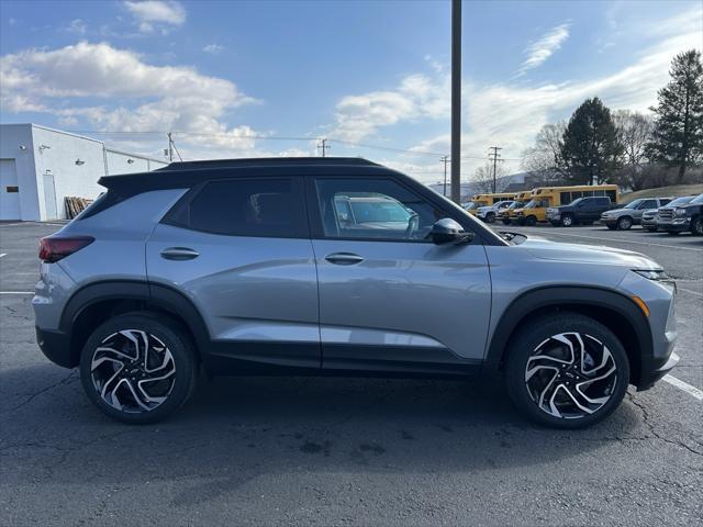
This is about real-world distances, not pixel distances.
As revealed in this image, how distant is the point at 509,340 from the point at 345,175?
1.64 metres

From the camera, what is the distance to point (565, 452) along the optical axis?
3051 mm

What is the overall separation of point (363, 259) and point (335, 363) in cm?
75

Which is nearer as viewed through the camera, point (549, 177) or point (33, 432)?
point (33, 432)

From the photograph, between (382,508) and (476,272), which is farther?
(476,272)

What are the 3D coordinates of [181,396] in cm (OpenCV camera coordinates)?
(-121, 95, 343)

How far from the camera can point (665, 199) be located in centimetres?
2669

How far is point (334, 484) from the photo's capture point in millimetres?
2748

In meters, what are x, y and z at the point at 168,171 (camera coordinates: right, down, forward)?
(-1.35, -0.68, 3.55)

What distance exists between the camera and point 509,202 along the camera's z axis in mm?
40188

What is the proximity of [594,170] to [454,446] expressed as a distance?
67895mm

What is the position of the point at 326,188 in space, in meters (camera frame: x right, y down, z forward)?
(-0.18, -0.54, 3.44)

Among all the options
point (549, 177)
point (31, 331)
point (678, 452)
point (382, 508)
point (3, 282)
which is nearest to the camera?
point (382, 508)

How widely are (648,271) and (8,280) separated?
35.6 ft

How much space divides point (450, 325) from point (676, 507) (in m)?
1.52

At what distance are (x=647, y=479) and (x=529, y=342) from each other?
992mm

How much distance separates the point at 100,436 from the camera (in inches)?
131

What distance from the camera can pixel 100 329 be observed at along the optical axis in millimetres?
3408

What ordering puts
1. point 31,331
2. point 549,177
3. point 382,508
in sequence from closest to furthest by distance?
point 382,508 < point 31,331 < point 549,177

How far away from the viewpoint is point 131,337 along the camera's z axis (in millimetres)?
3391

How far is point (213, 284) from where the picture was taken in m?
3.28

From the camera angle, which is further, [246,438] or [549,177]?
[549,177]

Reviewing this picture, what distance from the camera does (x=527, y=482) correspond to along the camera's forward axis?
2750 mm
